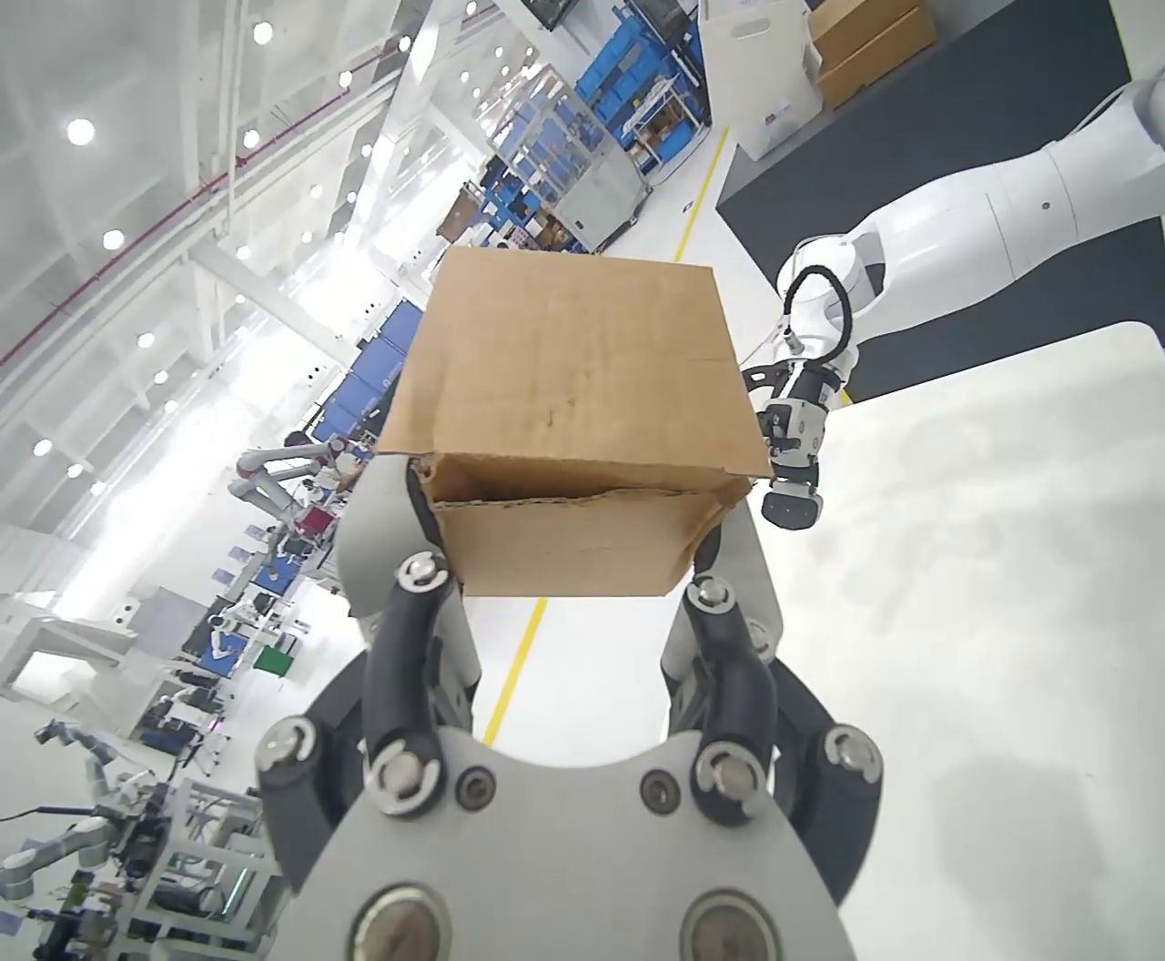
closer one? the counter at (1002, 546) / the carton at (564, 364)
The carton
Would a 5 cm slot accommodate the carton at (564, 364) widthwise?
No
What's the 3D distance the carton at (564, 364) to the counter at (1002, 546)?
59.7 cm
